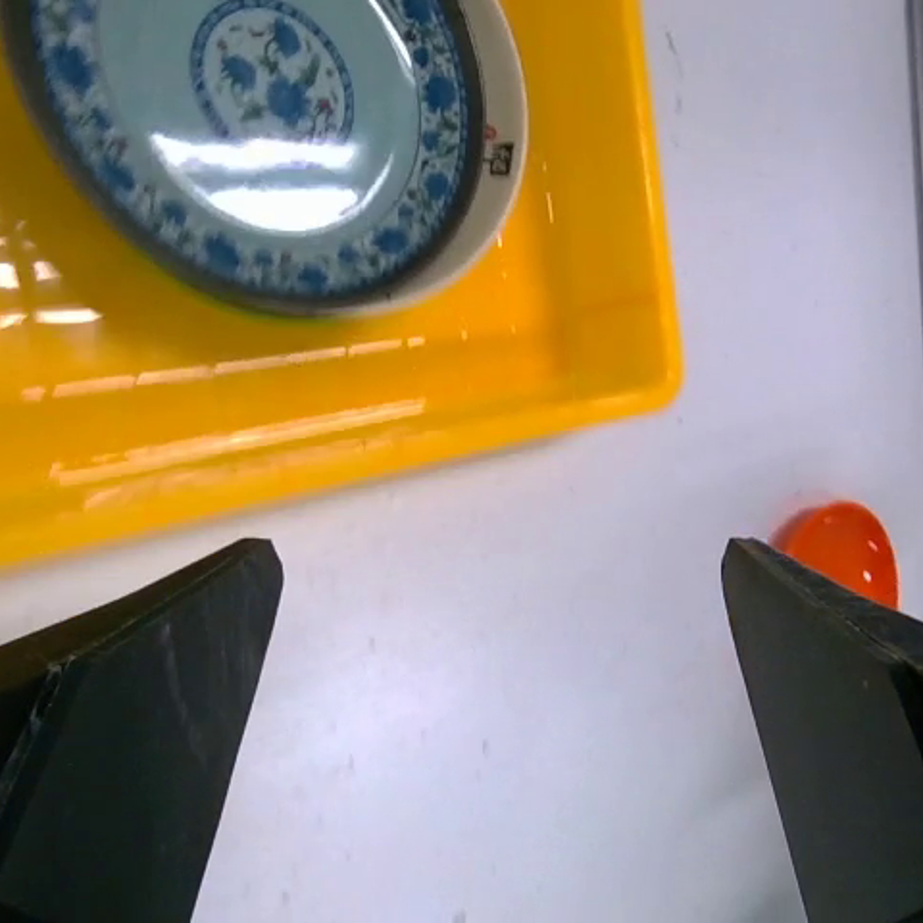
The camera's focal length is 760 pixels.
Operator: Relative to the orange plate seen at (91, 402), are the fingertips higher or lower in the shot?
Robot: The fingertips are lower in the shot.
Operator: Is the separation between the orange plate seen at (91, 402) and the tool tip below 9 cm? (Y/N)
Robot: N
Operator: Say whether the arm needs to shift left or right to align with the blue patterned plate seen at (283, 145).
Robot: I'm going with left.
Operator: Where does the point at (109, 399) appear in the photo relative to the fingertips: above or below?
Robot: The point at (109, 399) appears above the fingertips in the photo.
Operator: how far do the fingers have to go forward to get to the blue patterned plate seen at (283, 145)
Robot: 15.6 cm from the fingertips.
